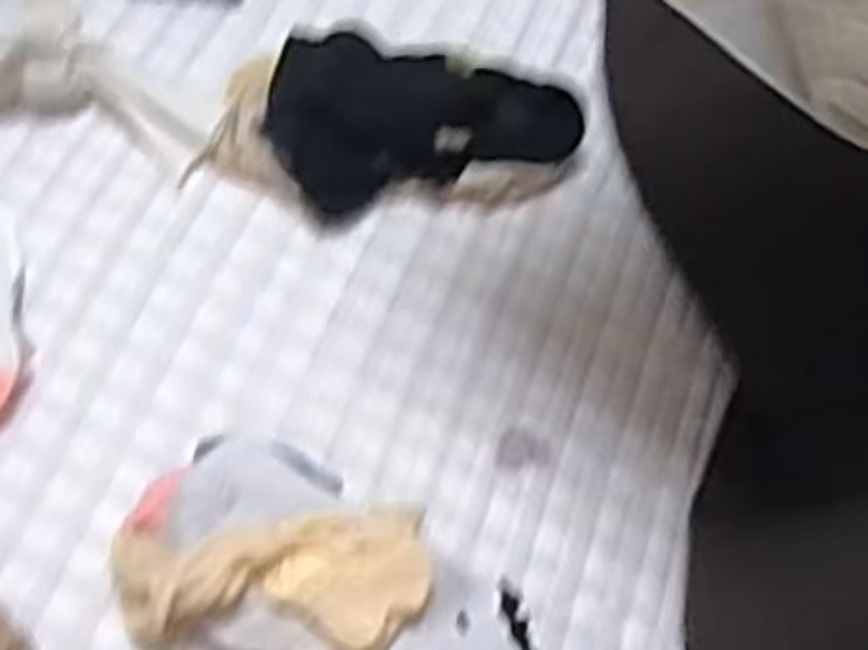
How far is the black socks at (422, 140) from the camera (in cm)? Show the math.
Edge pixels: (266, 89), (570, 166)
True size ≈ 15.9 cm
Size in pixels = √((570 − 266)² + (166 − 89)²) = 314 px
Focal length ≈ 1180 px
Depth = focal length × true size ÷ size in pixels = 1180 × 15.9 ÷ 314 = 59.8 cm
